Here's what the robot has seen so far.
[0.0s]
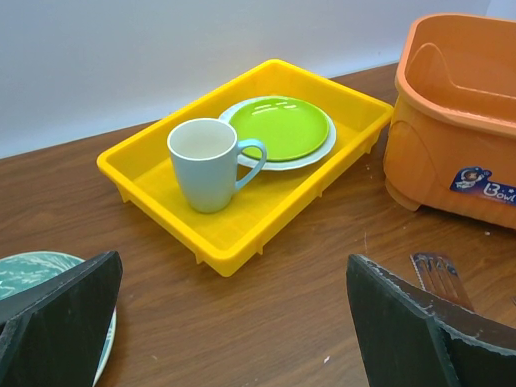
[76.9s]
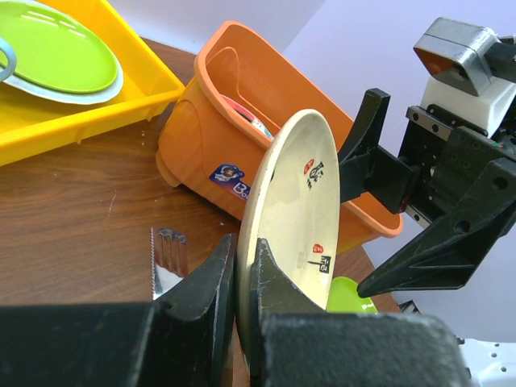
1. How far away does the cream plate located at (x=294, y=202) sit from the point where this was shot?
The depth is 8.1 in.
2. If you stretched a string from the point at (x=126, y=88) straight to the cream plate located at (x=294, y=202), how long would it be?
Roughly 16.2 in.
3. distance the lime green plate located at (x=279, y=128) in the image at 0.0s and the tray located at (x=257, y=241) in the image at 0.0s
Looks like 8.3 in.
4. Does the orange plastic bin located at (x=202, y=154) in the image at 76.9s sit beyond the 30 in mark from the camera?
no
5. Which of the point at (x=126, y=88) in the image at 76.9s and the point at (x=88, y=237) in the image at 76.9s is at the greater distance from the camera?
Probably the point at (x=126, y=88) in the image at 76.9s.
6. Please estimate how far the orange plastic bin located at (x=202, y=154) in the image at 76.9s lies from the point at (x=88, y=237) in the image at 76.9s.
approx 6.2 in
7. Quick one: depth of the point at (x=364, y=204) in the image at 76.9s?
22.5 in from the camera.
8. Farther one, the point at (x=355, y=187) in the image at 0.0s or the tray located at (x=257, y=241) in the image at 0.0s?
The point at (x=355, y=187) in the image at 0.0s lies farther out.
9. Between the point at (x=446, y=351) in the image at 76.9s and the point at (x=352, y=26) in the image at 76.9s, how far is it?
roughly 34.4 in
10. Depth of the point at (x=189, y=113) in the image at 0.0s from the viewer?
Somewhere near 22.9 in.
